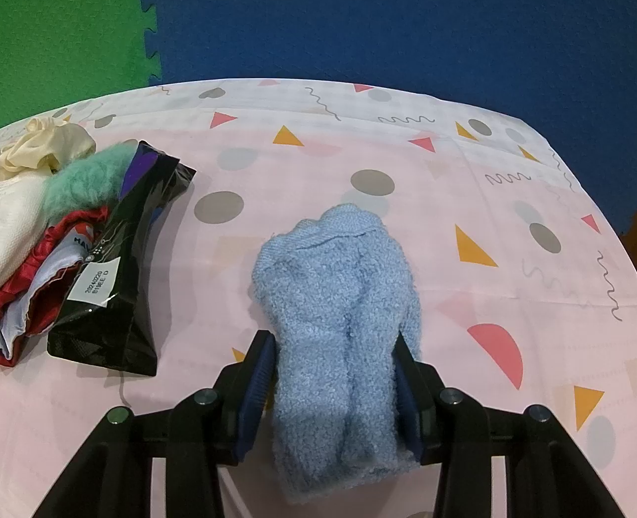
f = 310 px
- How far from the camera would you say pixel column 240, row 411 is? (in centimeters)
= 7.3
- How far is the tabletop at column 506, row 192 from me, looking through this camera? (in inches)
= 8.5
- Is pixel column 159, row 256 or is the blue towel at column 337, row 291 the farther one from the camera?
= pixel column 159, row 256
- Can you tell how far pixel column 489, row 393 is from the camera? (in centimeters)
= 11.2
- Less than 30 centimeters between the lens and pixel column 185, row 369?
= yes
